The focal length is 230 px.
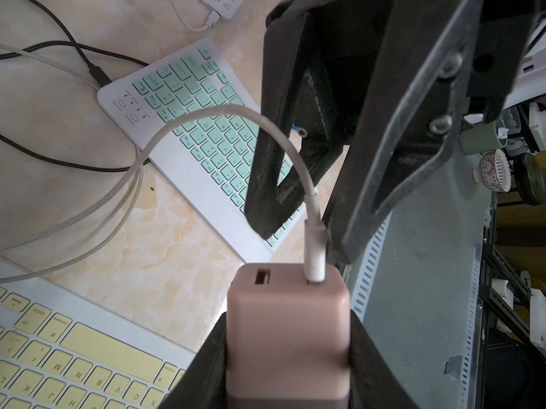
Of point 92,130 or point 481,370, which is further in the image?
point 481,370

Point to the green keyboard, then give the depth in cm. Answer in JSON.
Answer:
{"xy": [216, 135], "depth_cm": 27.9}

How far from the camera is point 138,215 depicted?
0.788 feet

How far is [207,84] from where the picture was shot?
0.917ft

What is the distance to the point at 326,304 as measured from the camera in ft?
0.23

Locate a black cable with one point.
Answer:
(96, 72)

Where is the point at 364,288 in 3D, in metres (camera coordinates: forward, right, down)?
(0.375, 0.152, 0.128)

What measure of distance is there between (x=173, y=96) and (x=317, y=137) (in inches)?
8.34

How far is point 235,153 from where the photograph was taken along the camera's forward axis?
11.35 inches

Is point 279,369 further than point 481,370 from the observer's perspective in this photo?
No

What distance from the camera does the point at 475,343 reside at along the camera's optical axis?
530 millimetres

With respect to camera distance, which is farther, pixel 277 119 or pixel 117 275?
pixel 117 275

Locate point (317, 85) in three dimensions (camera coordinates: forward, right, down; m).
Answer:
(0.098, 0.020, -0.049)

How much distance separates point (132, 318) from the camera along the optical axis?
231mm

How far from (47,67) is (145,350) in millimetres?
264

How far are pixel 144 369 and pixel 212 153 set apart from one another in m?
0.21

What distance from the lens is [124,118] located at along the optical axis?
0.23m

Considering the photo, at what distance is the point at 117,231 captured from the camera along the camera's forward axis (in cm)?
23.1

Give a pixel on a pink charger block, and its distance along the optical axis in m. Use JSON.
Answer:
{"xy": [287, 329], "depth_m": 0.070}

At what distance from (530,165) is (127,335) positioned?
209.6cm
